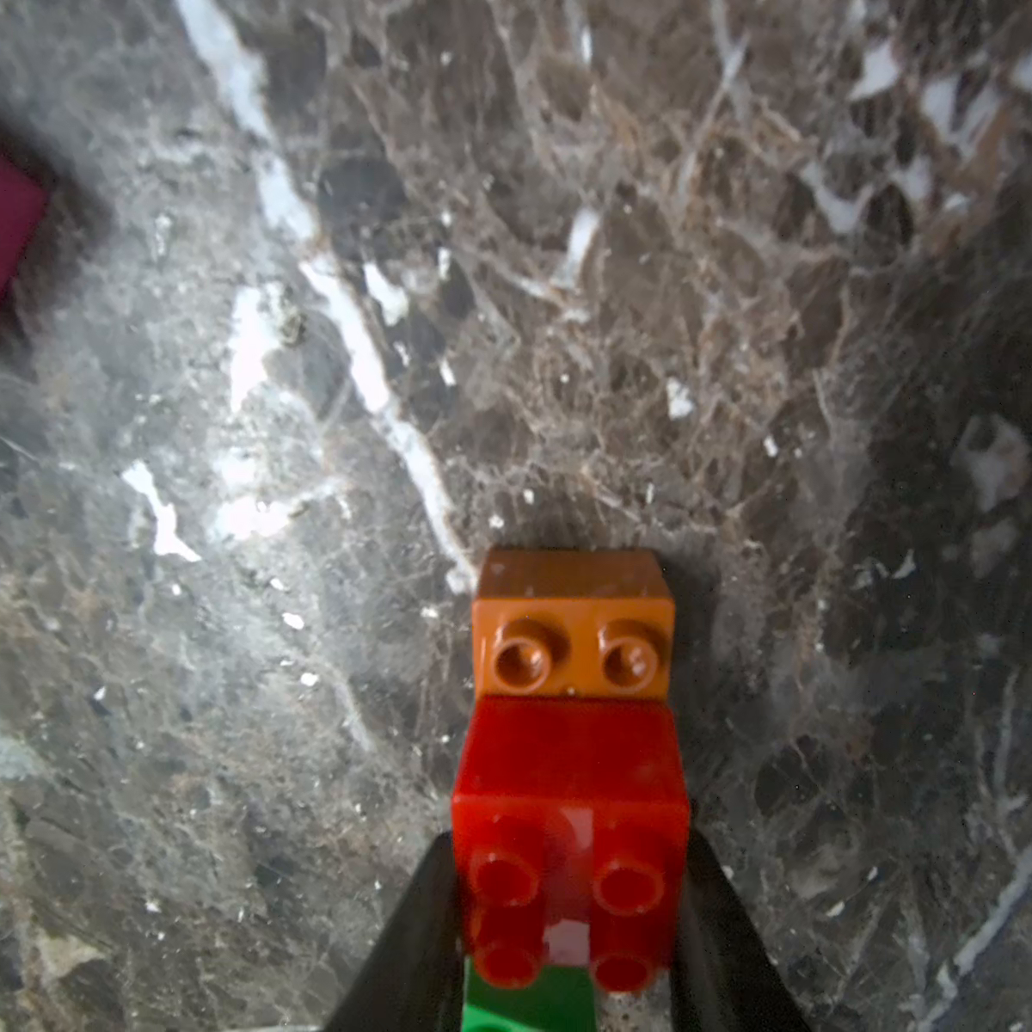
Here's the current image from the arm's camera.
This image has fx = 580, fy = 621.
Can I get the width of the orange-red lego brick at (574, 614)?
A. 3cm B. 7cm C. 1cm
A.

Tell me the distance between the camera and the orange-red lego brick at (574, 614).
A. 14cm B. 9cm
B.

